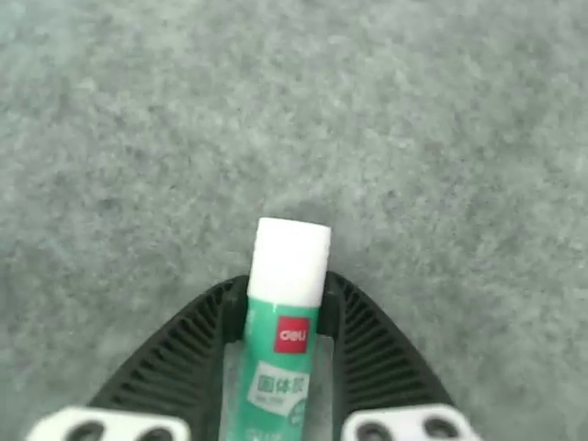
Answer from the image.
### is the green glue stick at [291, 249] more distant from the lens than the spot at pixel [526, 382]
nope

